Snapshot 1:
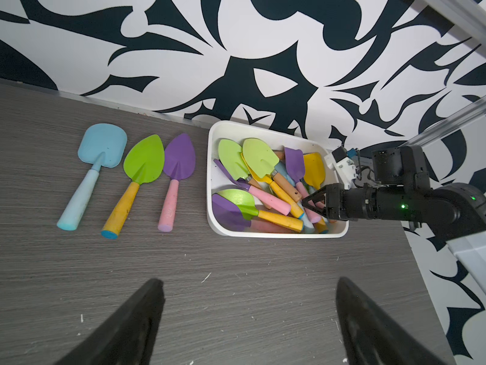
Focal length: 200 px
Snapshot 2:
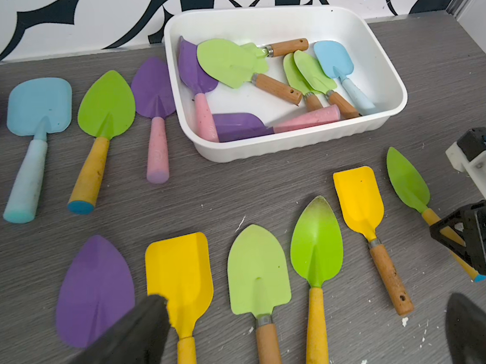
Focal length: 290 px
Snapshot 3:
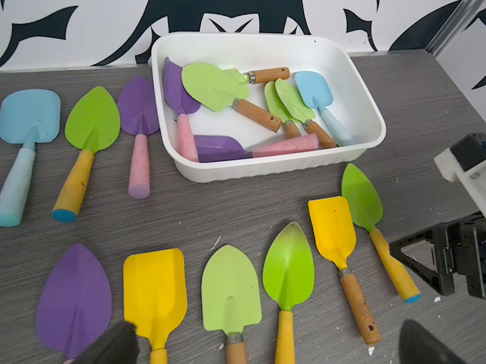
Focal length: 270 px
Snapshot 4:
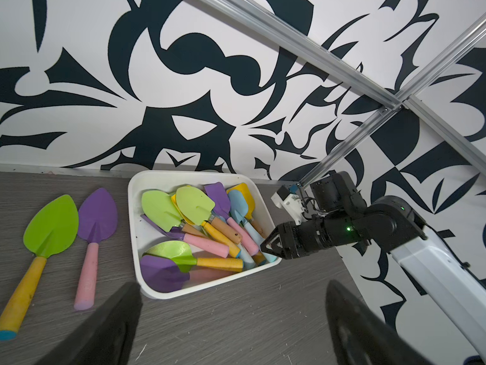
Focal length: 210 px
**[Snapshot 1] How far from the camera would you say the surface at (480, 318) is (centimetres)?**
It's about 56.5 cm away.

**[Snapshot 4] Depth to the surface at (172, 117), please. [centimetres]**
Close to 47.0 cm.

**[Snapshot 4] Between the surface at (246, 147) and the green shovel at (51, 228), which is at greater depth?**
The surface at (246, 147) is the more distant one.

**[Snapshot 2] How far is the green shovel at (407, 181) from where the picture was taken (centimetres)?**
41.3 cm.

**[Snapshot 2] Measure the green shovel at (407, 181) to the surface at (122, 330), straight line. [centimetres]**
It's about 43.7 cm.

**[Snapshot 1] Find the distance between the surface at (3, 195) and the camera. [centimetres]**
About 32.4 cm from the camera.

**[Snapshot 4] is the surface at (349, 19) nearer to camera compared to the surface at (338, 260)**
Yes

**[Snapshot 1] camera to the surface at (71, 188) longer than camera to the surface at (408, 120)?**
No

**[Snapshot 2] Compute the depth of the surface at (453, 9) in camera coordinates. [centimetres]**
66.0 cm from the camera.

